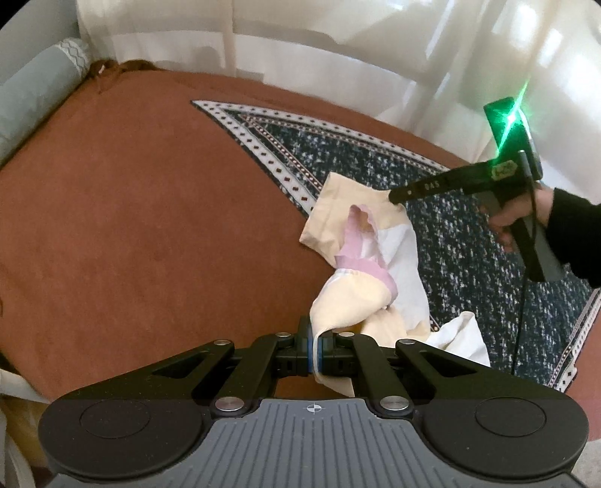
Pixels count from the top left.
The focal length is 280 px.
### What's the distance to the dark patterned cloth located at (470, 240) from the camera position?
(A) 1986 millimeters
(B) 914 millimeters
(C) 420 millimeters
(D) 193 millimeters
C

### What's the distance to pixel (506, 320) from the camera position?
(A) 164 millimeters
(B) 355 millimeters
B

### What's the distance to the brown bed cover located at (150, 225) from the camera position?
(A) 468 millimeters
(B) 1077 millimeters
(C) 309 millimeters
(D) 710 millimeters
C

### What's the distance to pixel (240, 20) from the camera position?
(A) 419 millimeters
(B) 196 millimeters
A

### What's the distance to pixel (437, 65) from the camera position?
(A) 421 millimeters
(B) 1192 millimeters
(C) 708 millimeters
A

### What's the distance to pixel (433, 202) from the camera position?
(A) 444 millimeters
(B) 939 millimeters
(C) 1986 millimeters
A

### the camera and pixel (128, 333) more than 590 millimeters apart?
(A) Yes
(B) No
B

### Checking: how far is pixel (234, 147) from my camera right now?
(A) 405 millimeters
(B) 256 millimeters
A

